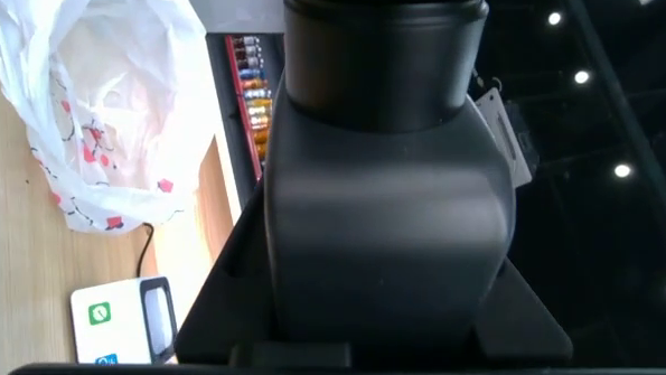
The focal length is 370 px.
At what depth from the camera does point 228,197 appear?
2.072 feet

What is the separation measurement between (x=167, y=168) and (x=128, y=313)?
0.213 meters

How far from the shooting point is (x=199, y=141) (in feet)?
1.659

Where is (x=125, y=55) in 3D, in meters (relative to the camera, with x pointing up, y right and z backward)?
(0.150, -0.235, -0.408)

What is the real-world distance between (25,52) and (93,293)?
20.8 centimetres

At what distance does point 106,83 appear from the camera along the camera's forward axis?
403 millimetres

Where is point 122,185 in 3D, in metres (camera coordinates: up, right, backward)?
(0.003, -0.279, -0.480)

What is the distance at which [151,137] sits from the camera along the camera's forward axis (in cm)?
49.0

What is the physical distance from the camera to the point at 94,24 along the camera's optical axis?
0.424 meters

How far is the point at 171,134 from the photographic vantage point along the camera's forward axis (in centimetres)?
49.2

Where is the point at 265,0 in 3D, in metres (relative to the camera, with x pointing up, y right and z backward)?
(0.409, -0.147, -0.793)

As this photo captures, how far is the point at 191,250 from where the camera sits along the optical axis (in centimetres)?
59.6

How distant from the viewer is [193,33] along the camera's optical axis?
0.423 meters

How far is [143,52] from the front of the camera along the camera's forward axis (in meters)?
0.407
